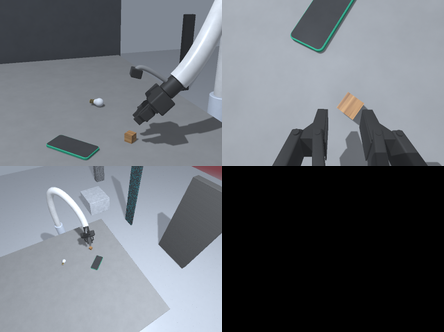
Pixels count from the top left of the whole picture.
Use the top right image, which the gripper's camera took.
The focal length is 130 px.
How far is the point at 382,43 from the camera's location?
20.2 centimetres

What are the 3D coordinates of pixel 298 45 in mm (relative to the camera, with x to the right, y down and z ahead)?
(-61, -65, 225)

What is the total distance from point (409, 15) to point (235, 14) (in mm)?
333

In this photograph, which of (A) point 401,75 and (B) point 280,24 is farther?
(B) point 280,24

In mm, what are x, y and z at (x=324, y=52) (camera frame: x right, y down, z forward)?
(-14, -51, 214)

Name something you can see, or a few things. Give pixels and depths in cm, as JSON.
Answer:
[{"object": "block", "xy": [350, 105], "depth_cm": 16.4}, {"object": "phone", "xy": [324, 16], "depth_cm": 22.0}]

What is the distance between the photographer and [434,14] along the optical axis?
0.652 ft

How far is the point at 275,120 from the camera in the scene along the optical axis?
202 mm

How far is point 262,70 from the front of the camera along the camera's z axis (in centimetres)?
22.6

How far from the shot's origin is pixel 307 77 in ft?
0.687

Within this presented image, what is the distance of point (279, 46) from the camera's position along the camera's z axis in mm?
231

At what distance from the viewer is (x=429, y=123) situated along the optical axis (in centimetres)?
16.8

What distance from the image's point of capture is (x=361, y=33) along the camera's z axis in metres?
0.211

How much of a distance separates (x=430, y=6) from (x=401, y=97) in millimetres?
156

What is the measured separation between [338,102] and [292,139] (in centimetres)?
11.3

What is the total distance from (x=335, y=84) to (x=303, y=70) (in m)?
0.060
